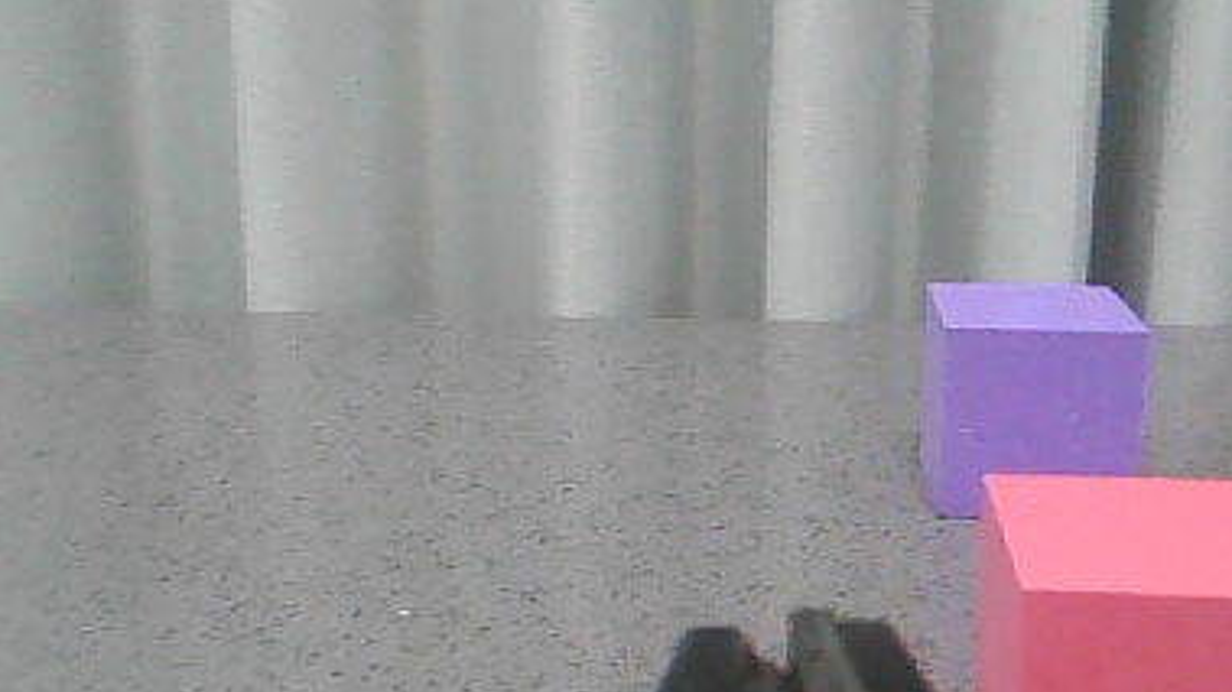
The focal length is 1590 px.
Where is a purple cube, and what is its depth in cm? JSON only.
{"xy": [1032, 365], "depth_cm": 46.8}
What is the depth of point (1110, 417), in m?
0.47
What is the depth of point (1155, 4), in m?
0.71
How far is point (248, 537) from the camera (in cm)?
45.5
